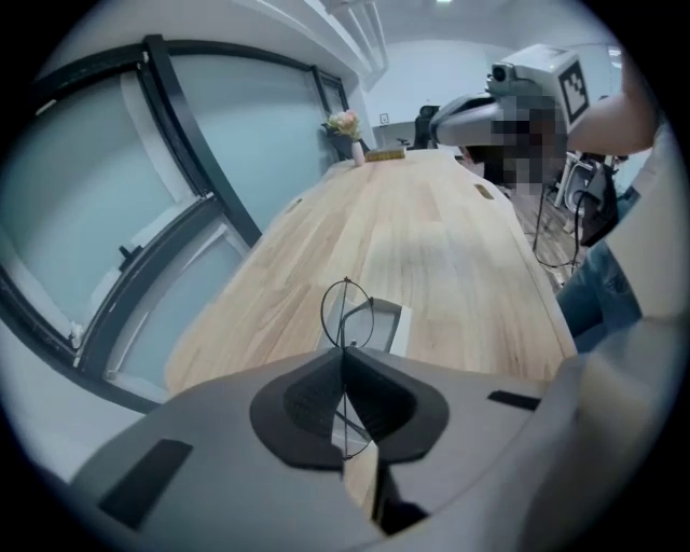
Question: From this vantage point, how far off is the spot at pixel x=445, y=320?
Answer: Around 18.8 centimeters.

Question: Measure the straight-line distance from the spot at pixel x=466, y=203 to the spot at pixel x=334, y=307.
Answer: Around 41.3 centimeters.

Question: Estimate depth: the spot at pixel x=242, y=307.
Answer: Around 30.0 centimeters.

Question: does the spot at pixel x=234, y=253 exceed 120 centimeters in distance from the camera
Answer: No.

Question: How far does the spot at pixel x=334, y=307 lie from the point of view of this shot?
Answer: Around 24.7 centimeters.

Question: please estimate depth for the spot at pixel x=466, y=203
Answer: Around 34.1 centimeters.

Question: Is the spot at pixel x=202, y=243 out past 88 centimeters from the camera?
Answer: No.

